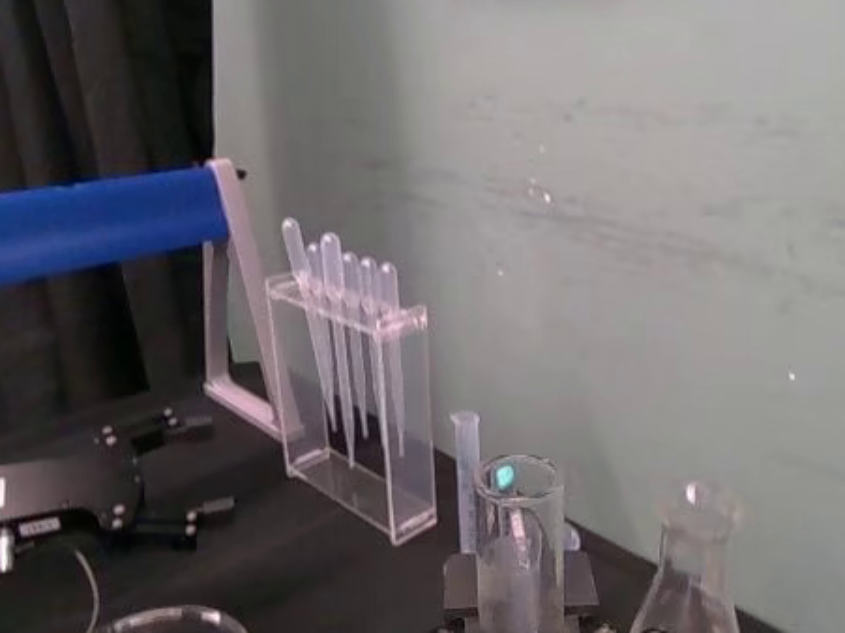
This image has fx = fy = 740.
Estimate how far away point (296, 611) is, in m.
0.51
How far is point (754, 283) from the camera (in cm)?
70.8
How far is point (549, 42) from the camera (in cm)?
81.5
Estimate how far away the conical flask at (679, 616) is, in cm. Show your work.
Physical size ~ 5.3 cm
Edge pixels: (634, 620), (735, 612)
Size in pixels = sqrt((735 - 634)**2 + (620 - 612)**2) = 101 px
Depth = focal length * physical size / size in pixels = 740 * 5.3 / 101 = 38.8 cm
